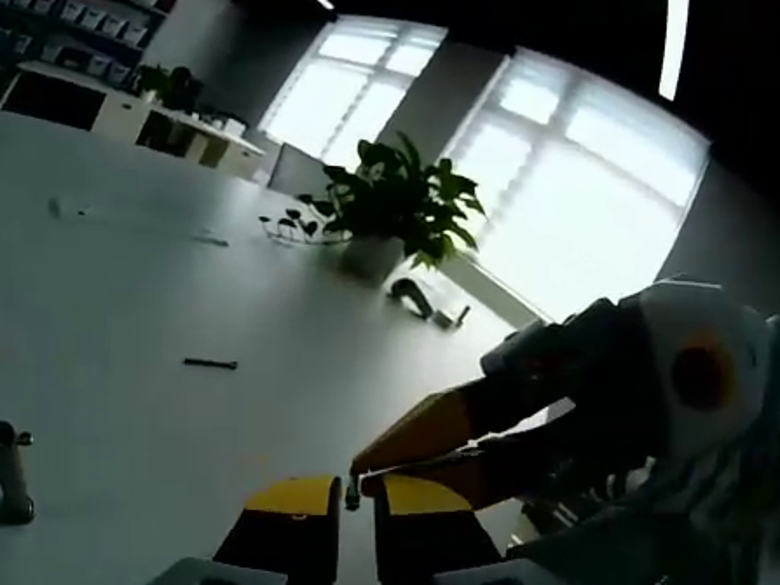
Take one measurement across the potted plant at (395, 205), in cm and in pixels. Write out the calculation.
Actual size ≈ 37.7 cm
Opposite edges: (358, 147), (435, 266)
Size in the image = √((435 - 358)² + (266 - 147)²) = 142 px
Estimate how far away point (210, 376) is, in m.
0.292
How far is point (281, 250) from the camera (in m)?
0.713
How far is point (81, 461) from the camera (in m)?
0.156
